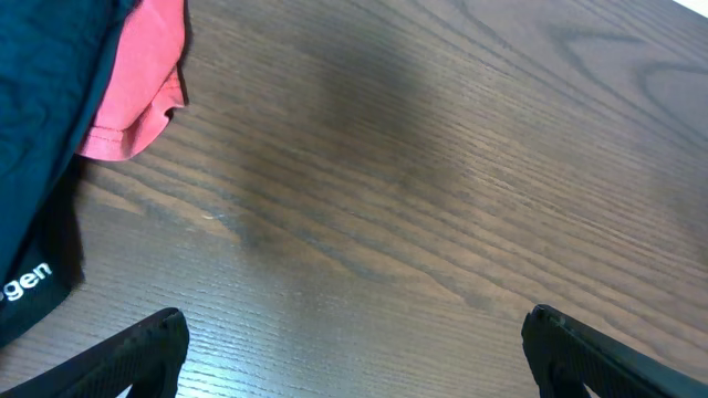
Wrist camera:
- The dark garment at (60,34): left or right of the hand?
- Left.
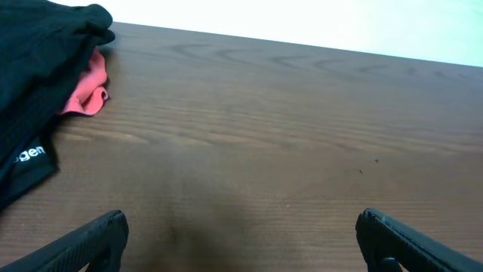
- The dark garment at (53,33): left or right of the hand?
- Left.
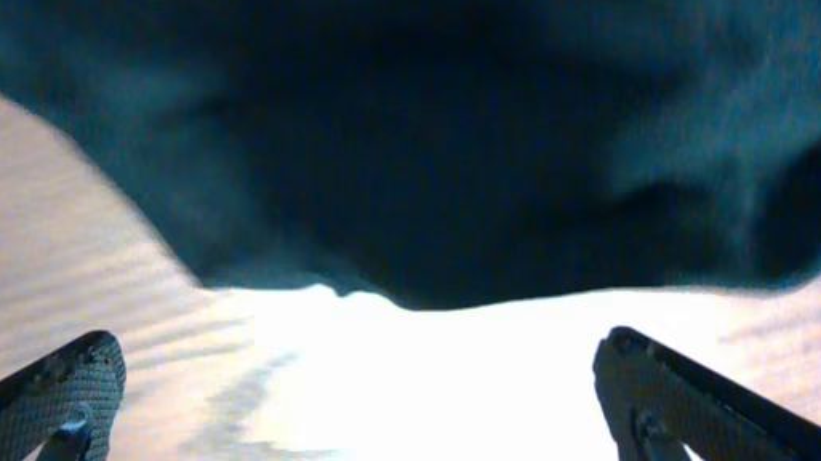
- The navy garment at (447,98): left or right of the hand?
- Right.
